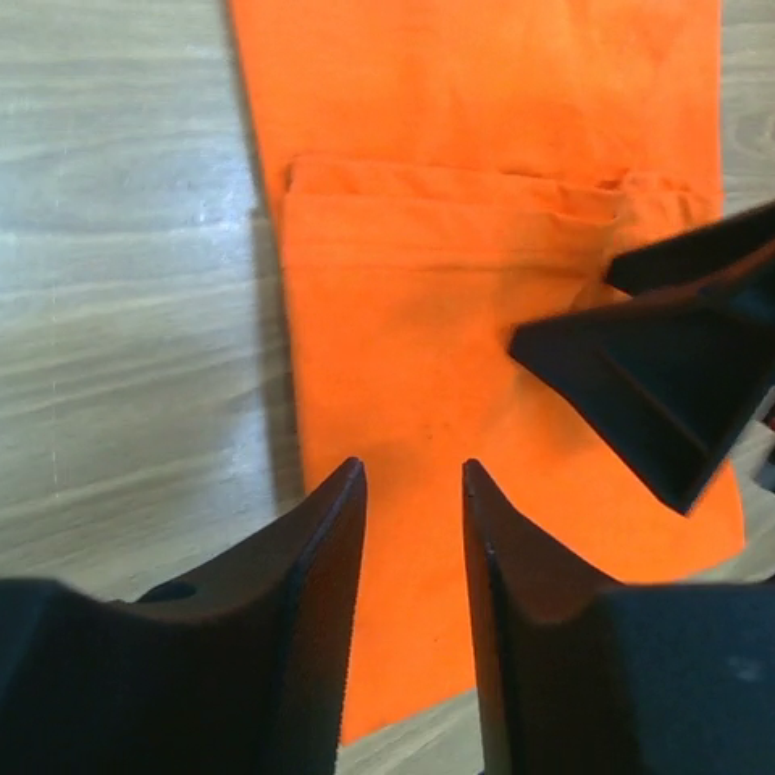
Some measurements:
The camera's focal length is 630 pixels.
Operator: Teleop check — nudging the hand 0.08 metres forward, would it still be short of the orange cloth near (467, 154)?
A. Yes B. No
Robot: A. Yes
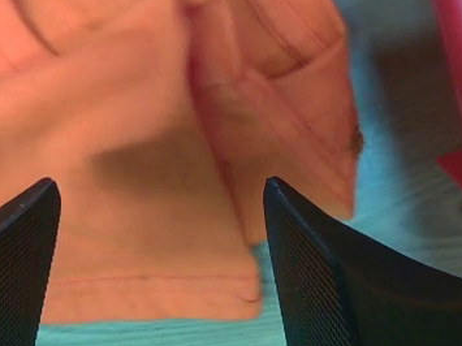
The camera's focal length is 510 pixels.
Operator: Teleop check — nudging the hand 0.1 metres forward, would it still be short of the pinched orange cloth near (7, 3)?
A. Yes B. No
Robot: B. No
